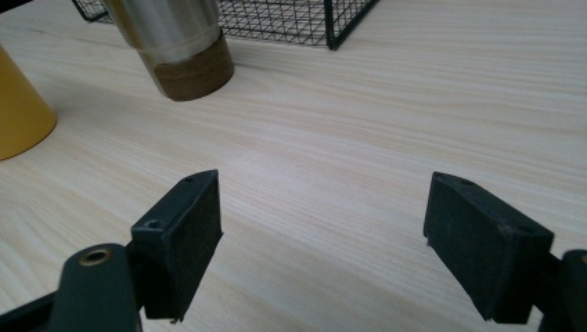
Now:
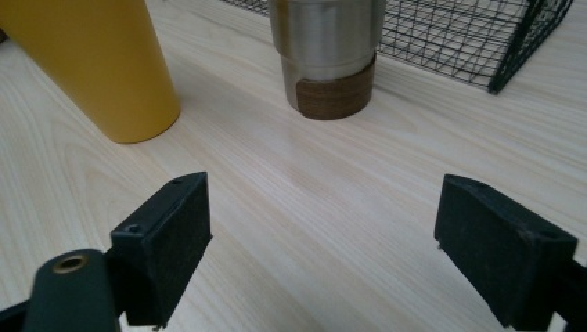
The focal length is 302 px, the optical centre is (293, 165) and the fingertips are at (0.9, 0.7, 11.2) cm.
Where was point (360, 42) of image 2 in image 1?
[197, 16]
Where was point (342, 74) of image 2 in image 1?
[193, 51]
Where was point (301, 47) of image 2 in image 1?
[147, 34]
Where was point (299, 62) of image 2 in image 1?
[151, 49]
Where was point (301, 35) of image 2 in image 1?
[142, 21]
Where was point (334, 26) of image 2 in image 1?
[167, 5]
